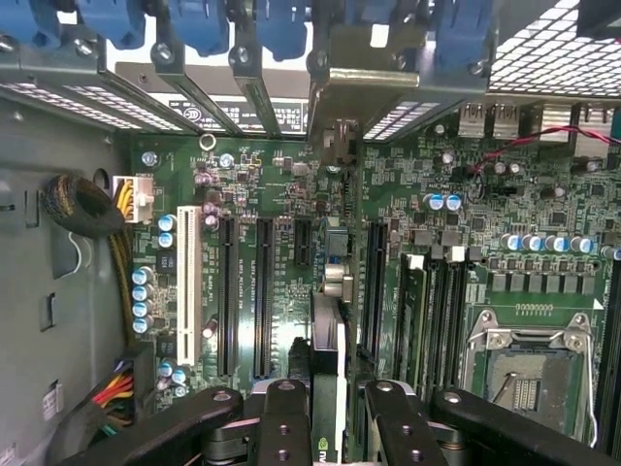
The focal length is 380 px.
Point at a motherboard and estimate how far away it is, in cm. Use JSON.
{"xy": [469, 281], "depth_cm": 21.8}
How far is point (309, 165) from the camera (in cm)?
20.9
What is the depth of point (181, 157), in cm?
20.7
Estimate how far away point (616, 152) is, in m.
0.212
